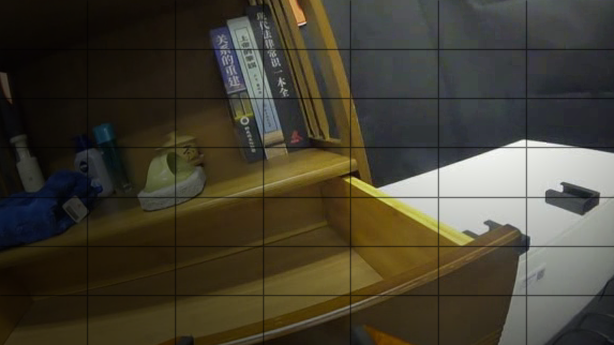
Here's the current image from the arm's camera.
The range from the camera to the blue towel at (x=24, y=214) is thirty-four centimetres.
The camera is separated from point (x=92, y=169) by fifty-eight centimetres.
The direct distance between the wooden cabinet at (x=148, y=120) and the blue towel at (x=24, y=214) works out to thirty-nine centimetres.
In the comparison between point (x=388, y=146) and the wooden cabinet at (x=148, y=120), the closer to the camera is the wooden cabinet at (x=148, y=120).
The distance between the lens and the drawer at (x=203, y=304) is thirty-seven centimetres.
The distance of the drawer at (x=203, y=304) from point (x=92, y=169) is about forty centimetres.
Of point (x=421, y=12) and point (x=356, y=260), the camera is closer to point (x=356, y=260).
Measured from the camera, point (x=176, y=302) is thirty-eight centimetres away.
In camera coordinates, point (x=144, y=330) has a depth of thirty-two centimetres.
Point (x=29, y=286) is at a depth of forty centimetres.
